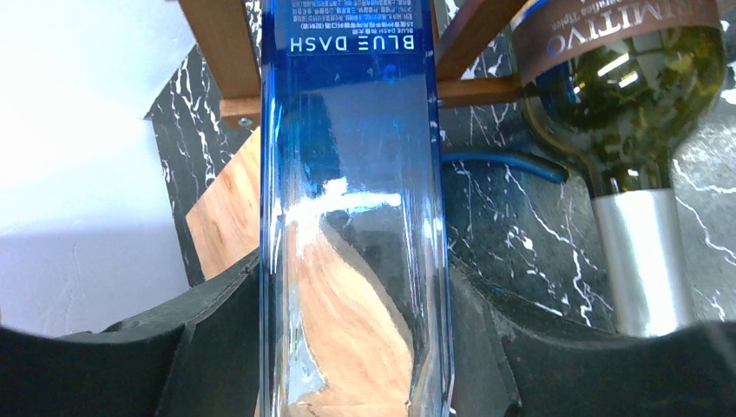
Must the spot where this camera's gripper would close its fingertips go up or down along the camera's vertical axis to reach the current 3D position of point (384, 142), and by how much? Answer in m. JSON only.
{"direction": "up", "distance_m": 0.039}

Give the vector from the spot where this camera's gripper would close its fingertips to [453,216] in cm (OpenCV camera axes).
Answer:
(7.3, -1.4, 14.0)

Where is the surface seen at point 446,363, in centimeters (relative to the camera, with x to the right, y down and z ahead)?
(2.4, 4.2, 10.4)

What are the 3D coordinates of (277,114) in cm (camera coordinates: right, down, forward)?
(-2.6, -3.0, 11.6)

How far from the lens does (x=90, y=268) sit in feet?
1.634

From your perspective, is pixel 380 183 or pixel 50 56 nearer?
pixel 380 183

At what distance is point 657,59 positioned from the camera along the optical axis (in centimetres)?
13.4

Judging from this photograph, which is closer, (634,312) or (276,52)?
(276,52)

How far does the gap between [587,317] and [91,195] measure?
2.007ft

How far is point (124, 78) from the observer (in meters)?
0.549

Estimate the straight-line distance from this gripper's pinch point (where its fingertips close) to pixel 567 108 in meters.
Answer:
0.106

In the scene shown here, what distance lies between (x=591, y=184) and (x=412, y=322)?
0.111m

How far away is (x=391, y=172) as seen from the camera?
115 millimetres

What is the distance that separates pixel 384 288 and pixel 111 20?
0.541 meters

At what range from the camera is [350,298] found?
0.351 ft

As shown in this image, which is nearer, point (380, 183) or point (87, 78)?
point (380, 183)

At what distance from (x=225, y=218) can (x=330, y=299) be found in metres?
0.376

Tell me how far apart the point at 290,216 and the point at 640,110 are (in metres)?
0.139

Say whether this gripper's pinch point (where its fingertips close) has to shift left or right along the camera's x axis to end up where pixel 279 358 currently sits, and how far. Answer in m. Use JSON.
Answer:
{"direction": "left", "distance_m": 0.020}

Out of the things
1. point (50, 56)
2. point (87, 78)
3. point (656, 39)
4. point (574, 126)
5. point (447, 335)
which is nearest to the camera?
point (447, 335)

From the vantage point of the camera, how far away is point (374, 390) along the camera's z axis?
0.102 meters

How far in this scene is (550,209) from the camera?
24.8 cm

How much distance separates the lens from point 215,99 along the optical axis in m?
0.489

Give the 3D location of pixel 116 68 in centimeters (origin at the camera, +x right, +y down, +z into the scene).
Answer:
(-34.8, -20.5, 52.8)

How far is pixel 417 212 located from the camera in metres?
0.113

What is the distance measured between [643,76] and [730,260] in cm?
13.1

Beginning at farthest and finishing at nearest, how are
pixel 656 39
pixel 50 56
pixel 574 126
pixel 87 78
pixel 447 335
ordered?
pixel 87 78 → pixel 50 56 → pixel 574 126 → pixel 656 39 → pixel 447 335
